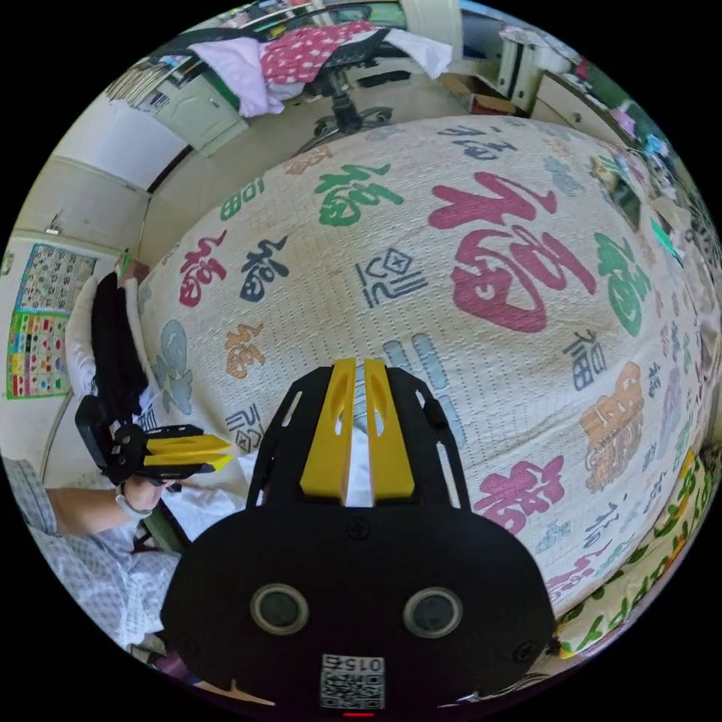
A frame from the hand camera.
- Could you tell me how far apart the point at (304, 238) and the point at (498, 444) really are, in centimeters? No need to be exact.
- 28 centimeters
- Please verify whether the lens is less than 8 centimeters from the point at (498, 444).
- no
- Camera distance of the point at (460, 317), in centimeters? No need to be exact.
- 17 centimeters
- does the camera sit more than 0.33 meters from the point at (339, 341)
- no
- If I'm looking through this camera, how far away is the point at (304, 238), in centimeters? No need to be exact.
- 19 centimeters
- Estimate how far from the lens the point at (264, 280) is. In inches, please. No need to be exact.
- 8 inches
